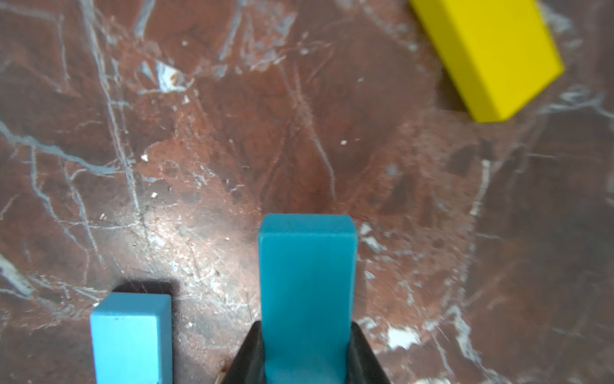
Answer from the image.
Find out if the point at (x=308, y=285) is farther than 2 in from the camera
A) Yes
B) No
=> A
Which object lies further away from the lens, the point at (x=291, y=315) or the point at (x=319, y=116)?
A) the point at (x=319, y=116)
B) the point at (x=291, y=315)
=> A
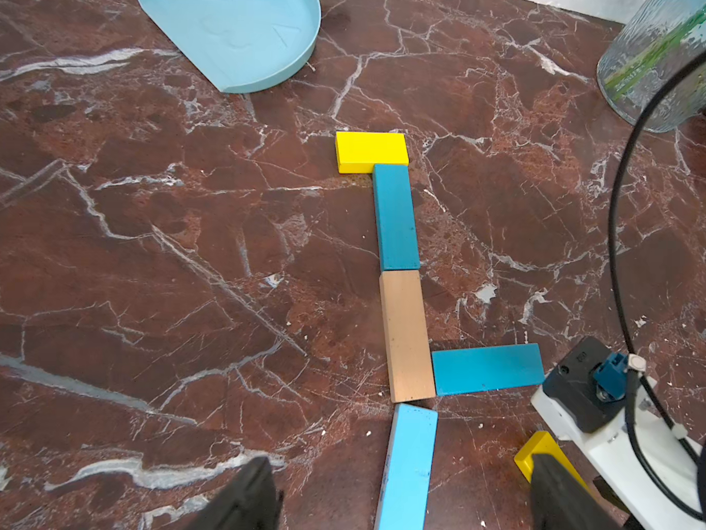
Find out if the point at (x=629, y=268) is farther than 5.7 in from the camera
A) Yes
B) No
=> A
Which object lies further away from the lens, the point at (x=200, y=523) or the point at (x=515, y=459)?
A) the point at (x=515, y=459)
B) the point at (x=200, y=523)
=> A
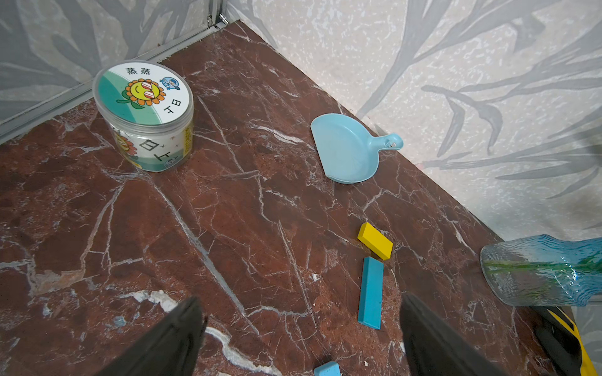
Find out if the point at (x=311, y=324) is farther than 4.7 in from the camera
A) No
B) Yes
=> B
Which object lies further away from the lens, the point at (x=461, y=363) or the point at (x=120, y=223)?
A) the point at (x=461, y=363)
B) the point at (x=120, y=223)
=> B
